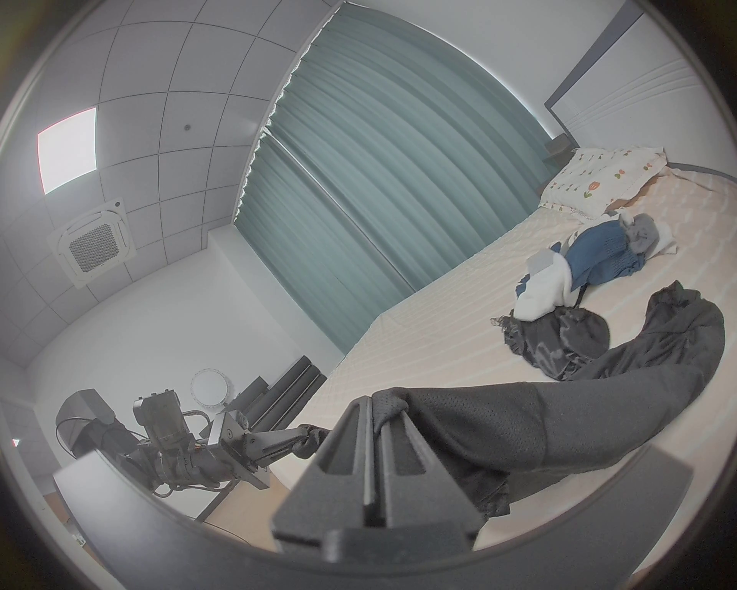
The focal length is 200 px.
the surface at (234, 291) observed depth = 2.73 m
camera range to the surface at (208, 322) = 2.28 m
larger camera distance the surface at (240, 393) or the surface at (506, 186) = the surface at (240, 393)
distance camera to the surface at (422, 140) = 1.26 m
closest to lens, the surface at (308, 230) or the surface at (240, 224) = the surface at (308, 230)
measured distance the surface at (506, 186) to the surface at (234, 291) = 3.55 m
